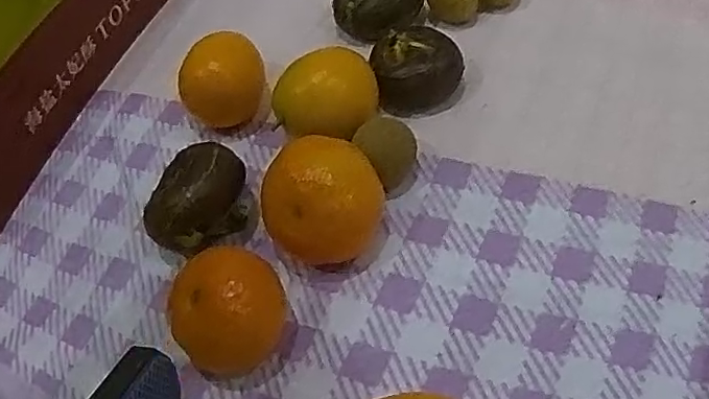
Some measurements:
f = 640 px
Query: depth from camera for the orange at pixel 323,194
Give it in centimeters. Tell me briefly.
Result: Somewhere near 19 cm.
Query: What's the spatial distance between the dark brown fruit at pixel 415,63 and the orange at pixel 323,194, in centimeters? Tell me briefly.
Result: That's roughly 8 cm.
Query: Set the gripper width for the orange at pixel 323,194: how wide is it, in centimeters? Tell me briefly.
Result: The orange at pixel 323,194: about 4 cm.
